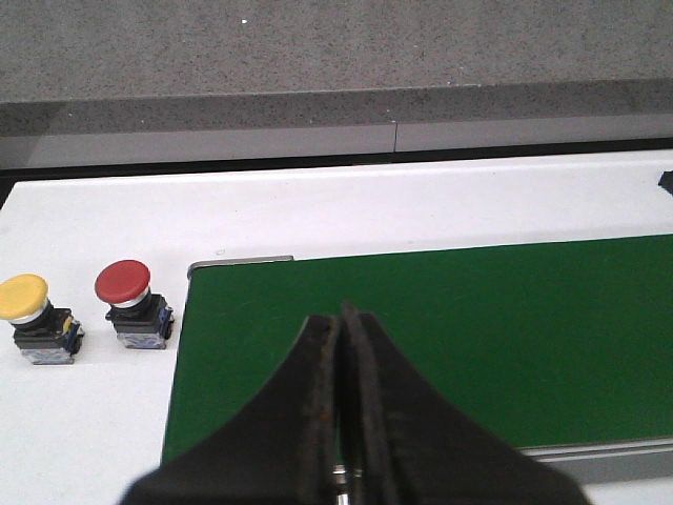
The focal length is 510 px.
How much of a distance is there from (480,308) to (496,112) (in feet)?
0.815

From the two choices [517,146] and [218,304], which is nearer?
[218,304]

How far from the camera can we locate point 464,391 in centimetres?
31.4

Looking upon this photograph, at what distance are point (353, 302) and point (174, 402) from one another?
0.132m

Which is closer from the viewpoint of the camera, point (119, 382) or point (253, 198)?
point (119, 382)

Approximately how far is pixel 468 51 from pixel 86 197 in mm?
427

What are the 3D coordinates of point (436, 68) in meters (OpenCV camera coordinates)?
(0.100, -0.160, 0.518)

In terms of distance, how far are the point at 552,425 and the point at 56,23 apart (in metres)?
0.650

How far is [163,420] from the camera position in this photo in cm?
37.6

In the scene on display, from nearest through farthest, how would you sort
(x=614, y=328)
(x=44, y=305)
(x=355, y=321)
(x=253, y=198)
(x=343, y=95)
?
(x=355, y=321)
(x=614, y=328)
(x=44, y=305)
(x=343, y=95)
(x=253, y=198)

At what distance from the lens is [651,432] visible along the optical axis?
29.3cm

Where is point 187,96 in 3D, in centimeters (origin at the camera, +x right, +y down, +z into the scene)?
(-14.3, -12.7, 49.5)

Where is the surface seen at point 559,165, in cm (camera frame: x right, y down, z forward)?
(24.0, -6.8, 55.9)

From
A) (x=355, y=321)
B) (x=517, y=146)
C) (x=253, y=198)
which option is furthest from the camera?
(x=517, y=146)

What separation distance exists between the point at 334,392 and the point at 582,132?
0.555 metres

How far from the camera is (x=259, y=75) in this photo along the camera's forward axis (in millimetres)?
518

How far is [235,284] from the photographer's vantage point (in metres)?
0.374

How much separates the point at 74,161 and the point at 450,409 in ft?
1.915

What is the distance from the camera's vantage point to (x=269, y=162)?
57.2 cm

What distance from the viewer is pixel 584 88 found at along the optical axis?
502 mm

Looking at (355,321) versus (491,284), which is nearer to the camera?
(355,321)

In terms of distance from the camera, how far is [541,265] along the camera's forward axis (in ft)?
1.243

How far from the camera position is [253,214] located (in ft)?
1.707
